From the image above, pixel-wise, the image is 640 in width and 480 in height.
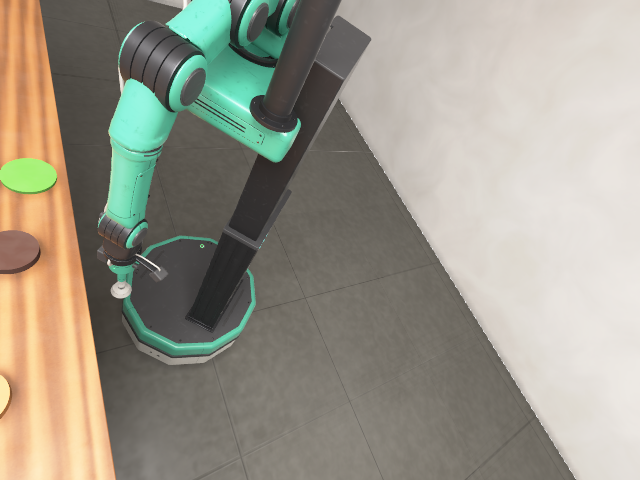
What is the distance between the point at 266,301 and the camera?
6.309ft

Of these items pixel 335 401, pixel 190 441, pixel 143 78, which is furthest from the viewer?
pixel 335 401

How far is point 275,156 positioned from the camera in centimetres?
65.6

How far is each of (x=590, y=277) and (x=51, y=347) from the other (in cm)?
243.8

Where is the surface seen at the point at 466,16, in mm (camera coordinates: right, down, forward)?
(998, -1522, 2368)

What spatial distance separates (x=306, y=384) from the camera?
1.76 meters

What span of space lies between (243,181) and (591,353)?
2.37 m

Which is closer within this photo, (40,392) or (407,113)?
(40,392)

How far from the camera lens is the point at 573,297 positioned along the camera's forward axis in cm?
206.3

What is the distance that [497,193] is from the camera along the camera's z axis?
2350mm

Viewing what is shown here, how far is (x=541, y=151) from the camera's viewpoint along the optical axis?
2.10 meters

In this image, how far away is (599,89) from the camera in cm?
184.3

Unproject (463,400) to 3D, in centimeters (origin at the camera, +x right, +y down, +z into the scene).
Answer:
(88.1, 98.6, 213.6)

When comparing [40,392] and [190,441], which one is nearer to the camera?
[40,392]

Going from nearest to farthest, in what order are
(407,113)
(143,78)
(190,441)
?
1. (143,78)
2. (190,441)
3. (407,113)

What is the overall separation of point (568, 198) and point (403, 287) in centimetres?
111.6

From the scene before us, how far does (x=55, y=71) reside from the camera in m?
2.16

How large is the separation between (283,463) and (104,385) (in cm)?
82.0

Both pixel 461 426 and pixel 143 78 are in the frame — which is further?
pixel 461 426

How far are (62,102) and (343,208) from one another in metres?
1.89

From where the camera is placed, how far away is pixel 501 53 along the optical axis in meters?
2.22

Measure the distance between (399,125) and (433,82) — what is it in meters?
0.43

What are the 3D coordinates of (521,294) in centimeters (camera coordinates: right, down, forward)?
(133.6, 36.1, 230.6)
